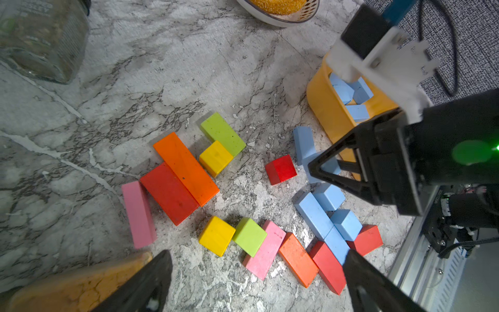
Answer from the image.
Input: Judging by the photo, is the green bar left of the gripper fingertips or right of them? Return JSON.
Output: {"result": "left"}
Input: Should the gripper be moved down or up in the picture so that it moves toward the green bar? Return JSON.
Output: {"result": "up"}
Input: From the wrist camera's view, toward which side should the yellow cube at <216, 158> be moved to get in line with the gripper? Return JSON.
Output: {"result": "right"}
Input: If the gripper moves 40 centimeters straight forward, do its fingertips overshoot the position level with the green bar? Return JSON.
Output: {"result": true}
